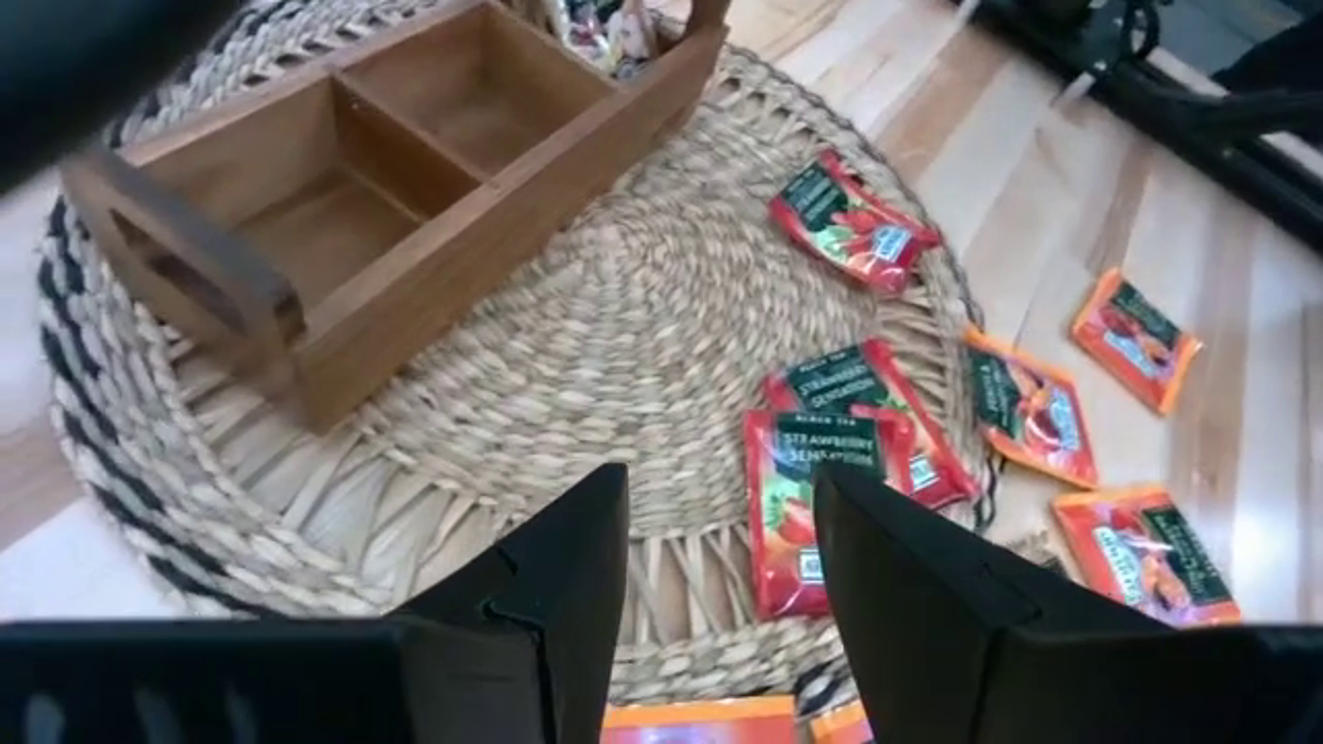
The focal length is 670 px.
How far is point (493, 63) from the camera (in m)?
0.264
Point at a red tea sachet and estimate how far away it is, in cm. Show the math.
Location: (834, 215)
Endpoints: (794, 180), (909, 271)
Apparent span = √((909 - 794)² + (271 - 180)²) = 147 px
Real span ≈ 7.1 cm
Distance = focal length · real span / apparent span = 670 · 7.1 / 147 = 32.4 cm
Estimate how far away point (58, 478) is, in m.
0.178
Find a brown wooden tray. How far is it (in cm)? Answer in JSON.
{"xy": [323, 215], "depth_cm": 23.3}
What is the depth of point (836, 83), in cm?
41.4
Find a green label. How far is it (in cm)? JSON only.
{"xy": [1168, 528], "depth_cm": 30.1}
